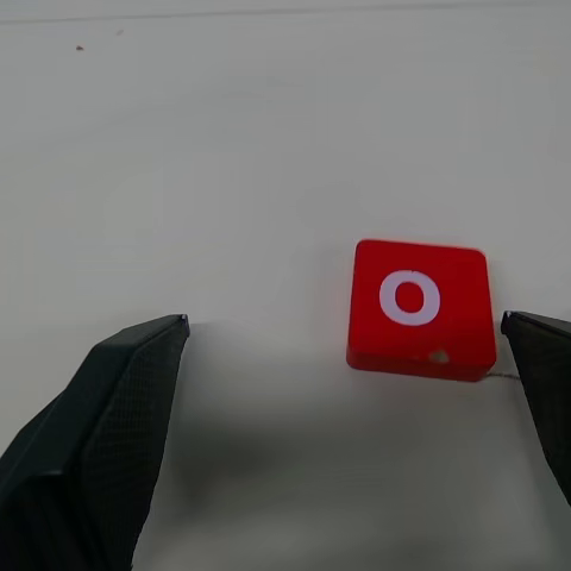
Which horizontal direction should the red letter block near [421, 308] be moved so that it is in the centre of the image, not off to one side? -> Left.
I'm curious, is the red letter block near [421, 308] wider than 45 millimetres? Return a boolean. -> False
